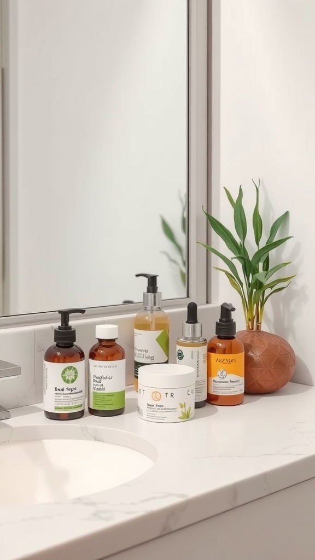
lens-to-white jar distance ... 1.36 metres
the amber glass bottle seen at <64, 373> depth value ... 1.36 metres
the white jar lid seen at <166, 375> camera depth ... 1.35 metres
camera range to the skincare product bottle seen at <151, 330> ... 1.50 metres
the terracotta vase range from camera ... 1.51 metres
